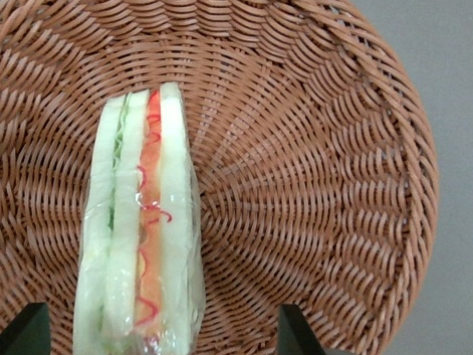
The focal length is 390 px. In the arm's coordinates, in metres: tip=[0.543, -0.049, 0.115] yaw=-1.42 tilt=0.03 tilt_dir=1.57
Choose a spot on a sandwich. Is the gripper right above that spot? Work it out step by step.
Sandwich: at (141, 240)
Where the gripper would land: (166, 310)
Error right in the picture ≈ -0.012 m
Error up in the picture ≈ 0.026 m
Picture right, in the arm's axes = (cos(yaw), sin(yaw)) = (cos(-1.42), sin(-1.42)) = (0.150, -0.989)
Picture up, in the arm's axes = (-sin(yaw), cos(yaw)) = (0.989, 0.150)
Move = error right × picture right + error up × picture up = -0.012 × (0.150, -0.989) + 0.026 × (0.989, 0.150) = (0.024, 0.016) m
New position = tip + move = (0.543, -0.049) + (0.024, 0.016) = (0.567, -0.033) m
Distance to move = √(0.024² + 0.016²) = 0.029 m
Lined up (within 0.02 m)? 0.029 ≥ 0.02, so no
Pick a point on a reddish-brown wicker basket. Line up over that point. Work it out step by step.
Reddish-brown wicker basket: at (313, 139)
Where the gripper would land: (166, 310)
Error right in the picture ≈ 0.087 m
Error up in the picture ≈ 0.066 m
Picture right, in the arm's axes = (cos(yaw), sin(yaw)) = (cos(-1.42), sin(-1.42)) = (0.150, -0.989)
Picture up, in the arm's axes = (-sin(yaw), cos(yaw)) = (0.989, 0.150)
Move = error right × picture right + error up × picture up = 0.087 × (0.150, -0.989) + 0.066 × (0.989, 0.150) = (0.078, -0.076) m
New position = tip + move = (0.543, -0.049) + (0.078, -0.076) = (0.621, -0.125) m
Distance to move = √(0.078² + (-0.076)²) = 0.109 m
Lined up already (within 0.02 m)? 0.109 ≥ 0.02, so no
